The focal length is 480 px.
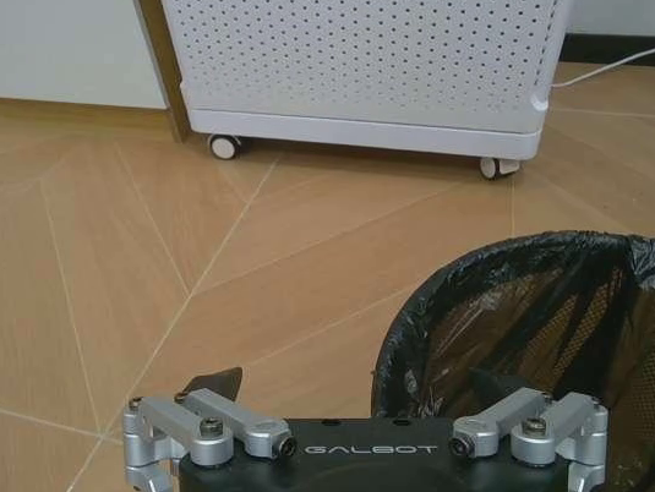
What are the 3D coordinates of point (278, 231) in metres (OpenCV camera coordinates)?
(-0.072, -0.020, 0.716)

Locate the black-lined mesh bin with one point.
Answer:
(574, 334)

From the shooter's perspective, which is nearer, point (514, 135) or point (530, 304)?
point (530, 304)

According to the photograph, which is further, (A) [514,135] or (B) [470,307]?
(A) [514,135]

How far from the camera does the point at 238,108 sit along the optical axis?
783mm

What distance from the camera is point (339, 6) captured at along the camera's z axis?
0.643 meters

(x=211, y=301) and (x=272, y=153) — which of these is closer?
(x=211, y=301)

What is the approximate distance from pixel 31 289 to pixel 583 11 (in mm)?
1156

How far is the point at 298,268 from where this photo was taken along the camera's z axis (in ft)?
2.155

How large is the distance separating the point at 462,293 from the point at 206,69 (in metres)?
0.617

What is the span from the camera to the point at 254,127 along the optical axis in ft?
2.621

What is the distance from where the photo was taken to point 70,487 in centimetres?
45.4

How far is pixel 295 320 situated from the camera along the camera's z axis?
0.592 m

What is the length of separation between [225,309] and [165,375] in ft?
0.362

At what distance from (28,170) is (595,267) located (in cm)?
93.9

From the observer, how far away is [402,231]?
2.290 ft

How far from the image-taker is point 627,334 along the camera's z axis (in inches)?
11.89

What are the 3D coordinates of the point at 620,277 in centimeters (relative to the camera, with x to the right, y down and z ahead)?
(17.5, 1.9, 28.6)
